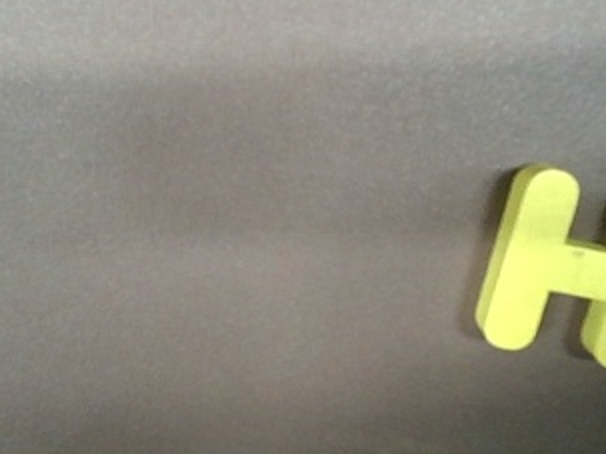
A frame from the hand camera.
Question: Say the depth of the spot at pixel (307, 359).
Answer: 5.5 inches

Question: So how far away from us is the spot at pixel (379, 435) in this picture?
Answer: 5.7 inches

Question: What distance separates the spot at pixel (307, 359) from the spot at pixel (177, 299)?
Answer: 1.0 inches

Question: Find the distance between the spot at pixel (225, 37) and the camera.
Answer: 5.0 inches

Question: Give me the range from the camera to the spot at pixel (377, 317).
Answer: 5.5 inches

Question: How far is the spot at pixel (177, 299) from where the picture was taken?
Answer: 5.3 inches

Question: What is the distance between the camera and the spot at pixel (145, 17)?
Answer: 4.9 inches

